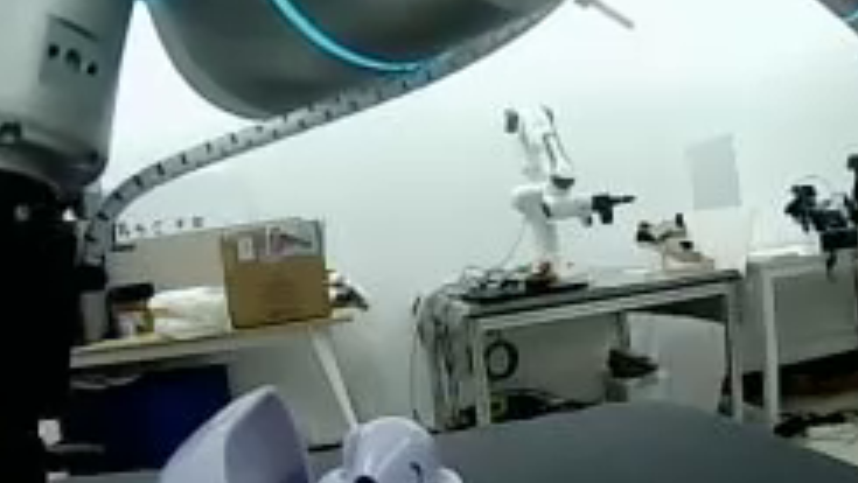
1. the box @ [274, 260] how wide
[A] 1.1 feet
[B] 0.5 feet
A
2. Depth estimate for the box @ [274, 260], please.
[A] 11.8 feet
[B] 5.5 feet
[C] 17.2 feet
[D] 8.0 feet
D
